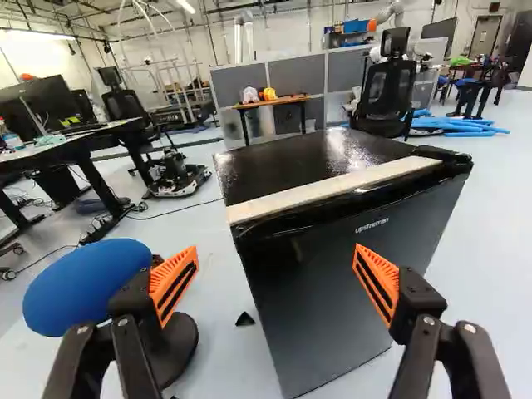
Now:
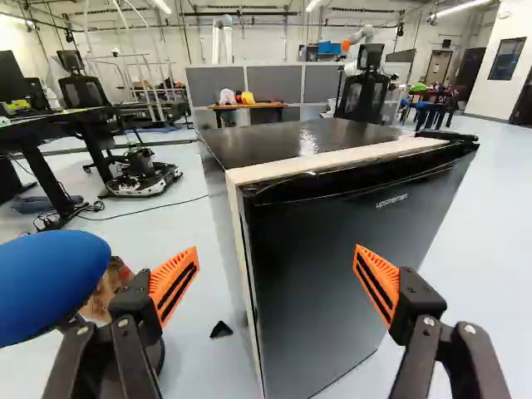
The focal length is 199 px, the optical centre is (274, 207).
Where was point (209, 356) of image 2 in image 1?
[234, 342]
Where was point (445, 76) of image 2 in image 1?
[493, 45]
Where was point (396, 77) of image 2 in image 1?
[429, 57]
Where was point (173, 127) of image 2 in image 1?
[202, 127]
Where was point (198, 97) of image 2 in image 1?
[222, 98]
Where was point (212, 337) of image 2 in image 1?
[237, 325]
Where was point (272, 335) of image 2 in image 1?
[273, 332]
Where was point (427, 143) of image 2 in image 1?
[417, 165]
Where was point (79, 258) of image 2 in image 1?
[129, 263]
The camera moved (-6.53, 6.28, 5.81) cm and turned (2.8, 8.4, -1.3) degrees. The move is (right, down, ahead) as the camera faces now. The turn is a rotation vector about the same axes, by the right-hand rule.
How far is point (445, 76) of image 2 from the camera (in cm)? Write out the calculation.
Same point in image 1: (493, 45)
Lens distortion: too large to triangulate
Estimated depth ≈ 594.9 cm
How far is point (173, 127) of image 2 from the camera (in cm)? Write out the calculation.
Same point in image 1: (202, 127)
Lens distortion: small
With the camera's turn undone = (202, 127) rotated by (-2.8, -8.4, 1.3) degrees = (171, 131)
Parallax in y = 131 - 127 = 4 px, too small to triangulate
Estimated depth ≈ 496.3 cm
